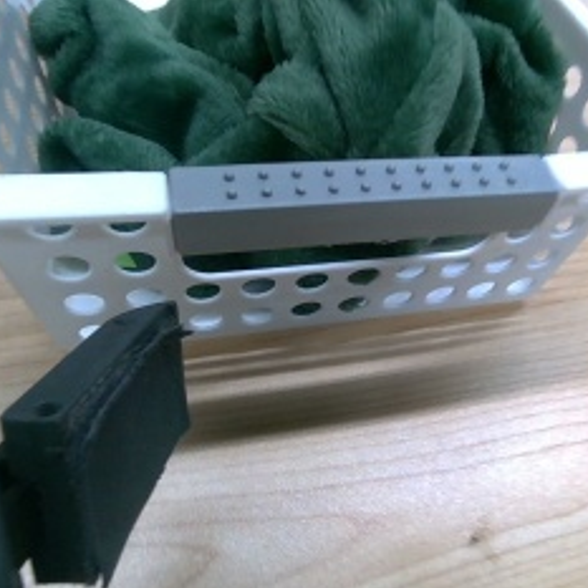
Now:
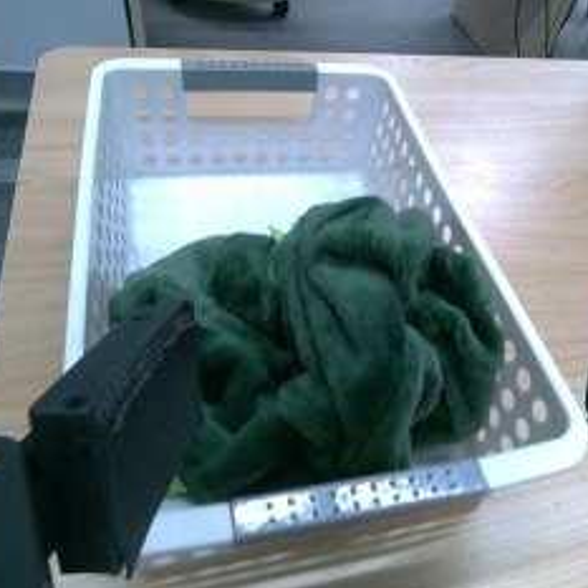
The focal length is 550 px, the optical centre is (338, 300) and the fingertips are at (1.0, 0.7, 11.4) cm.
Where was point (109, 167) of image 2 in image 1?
out of view
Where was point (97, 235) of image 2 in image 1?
out of view
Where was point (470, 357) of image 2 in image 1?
[519, 88]
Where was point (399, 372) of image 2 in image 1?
[429, 39]
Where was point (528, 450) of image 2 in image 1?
out of view
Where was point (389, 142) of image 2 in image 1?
out of view
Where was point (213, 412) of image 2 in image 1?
[170, 156]
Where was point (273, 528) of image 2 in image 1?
[237, 206]
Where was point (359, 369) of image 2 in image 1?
[370, 31]
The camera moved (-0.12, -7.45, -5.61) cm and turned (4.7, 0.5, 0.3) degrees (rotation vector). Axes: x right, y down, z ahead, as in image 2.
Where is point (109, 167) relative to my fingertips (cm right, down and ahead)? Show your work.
Same point in image 1: out of view, so can't triangulate
Estimated depth ≈ 28.3 cm
Right of the camera = (x − centre x) × depth ÷ focal length = (109 − 338) × 28.3 ÷ 550 = -11.8 cm
Down from the camera = (y − centre y) × depth ÷ focal length = (167 − 300) × 28.3 ÷ 550 = -6.8 cm
From the fingertips = (right, down, depth) − fingertips = (-11.8, -6.8, 28.3) − (1.0, 0.7, 11.4) = (-12.8, -7.5, 16.9) cm
Between the fingers? no
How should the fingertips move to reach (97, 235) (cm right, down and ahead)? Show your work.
Same point in image 1: out of view, so can't triangulate
Estimated depth ≈ 23.0 cm
Right of the camera = (x − centre x) × depth ÷ focal length = (97 − 338) × 23.0 ÷ 550 = -10.1 cm
Down from the camera = (y − centre y) × depth ÷ focal length = (235 − 300) × 23.0 ÷ 550 = -2.7 cm
From the fingertips = (right, down, depth) − fingertips = (-10.1, -2.7, 23.0) − (1.0, 0.7, 11.4) = (-11.1, -3.4, 11.6) cm
Between the fingers? no
